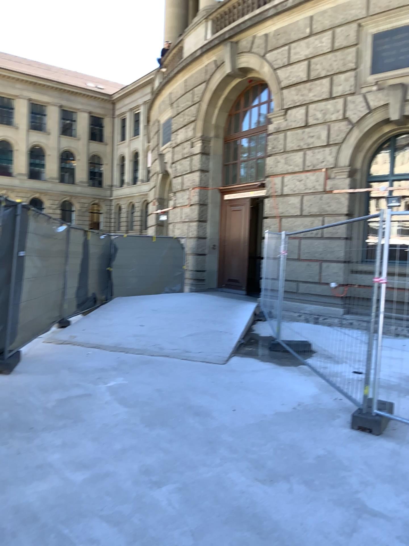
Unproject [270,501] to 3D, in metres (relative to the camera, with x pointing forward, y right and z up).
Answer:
(2.75, 0.40, -1.39)

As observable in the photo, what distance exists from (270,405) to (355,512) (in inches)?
74.1

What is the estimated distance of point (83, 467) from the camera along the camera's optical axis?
304 centimetres

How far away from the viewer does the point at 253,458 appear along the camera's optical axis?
3.33 meters

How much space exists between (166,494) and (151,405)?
1.61 metres

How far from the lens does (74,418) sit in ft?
12.8

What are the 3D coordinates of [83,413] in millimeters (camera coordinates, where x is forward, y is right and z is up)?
(4023, -1086, -1262)

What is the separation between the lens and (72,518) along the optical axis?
2.47 meters

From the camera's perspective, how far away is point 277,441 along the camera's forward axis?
12.1 feet

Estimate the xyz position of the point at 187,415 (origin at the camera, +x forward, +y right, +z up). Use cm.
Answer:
(411, -16, -131)

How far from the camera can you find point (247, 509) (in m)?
2.64

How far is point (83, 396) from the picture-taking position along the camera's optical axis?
176 inches

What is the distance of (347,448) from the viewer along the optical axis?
3629 millimetres

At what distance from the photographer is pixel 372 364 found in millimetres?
4121
